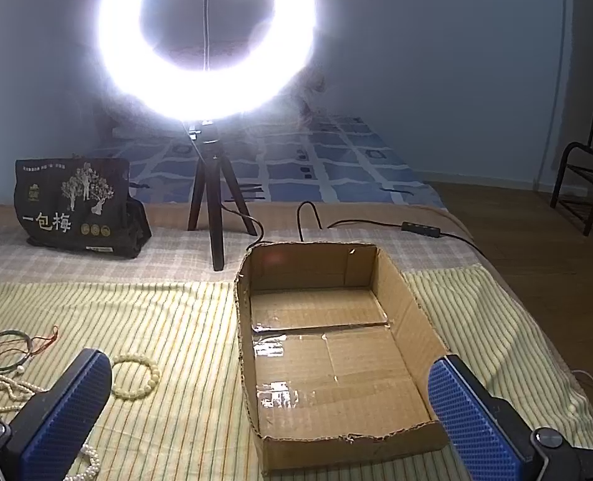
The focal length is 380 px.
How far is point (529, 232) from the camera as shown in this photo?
1.49 metres

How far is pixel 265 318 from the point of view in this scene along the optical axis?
425 mm

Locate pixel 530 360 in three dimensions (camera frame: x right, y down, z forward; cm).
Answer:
(27.6, 13.9, 37.3)

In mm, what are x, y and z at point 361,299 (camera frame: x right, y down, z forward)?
(80, 72, 463)

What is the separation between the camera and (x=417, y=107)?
1755 millimetres

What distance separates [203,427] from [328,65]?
65.81 inches

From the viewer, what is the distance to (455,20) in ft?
5.03

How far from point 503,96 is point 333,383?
6.411 feet

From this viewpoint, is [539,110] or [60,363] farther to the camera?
[539,110]

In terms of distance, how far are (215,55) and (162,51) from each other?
0.230 feet

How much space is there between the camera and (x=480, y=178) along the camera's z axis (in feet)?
6.38

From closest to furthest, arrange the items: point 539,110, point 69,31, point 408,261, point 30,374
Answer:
point 30,374
point 408,261
point 69,31
point 539,110

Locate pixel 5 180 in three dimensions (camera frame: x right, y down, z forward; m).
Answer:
(-0.674, -0.143, 0.697)

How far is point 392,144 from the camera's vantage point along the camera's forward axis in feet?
6.05

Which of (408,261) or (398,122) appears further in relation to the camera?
(398,122)

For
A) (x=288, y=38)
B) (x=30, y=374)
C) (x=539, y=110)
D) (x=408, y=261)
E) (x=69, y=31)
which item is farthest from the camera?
(x=539, y=110)

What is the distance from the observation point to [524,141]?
1.84m

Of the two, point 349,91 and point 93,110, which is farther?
point 349,91

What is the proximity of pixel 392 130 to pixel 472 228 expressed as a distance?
25.14 inches

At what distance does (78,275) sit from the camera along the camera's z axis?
1.577 feet

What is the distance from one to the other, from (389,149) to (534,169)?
4.264 feet

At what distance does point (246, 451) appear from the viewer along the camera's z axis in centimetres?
28.3

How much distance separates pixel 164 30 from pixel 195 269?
33.0 cm
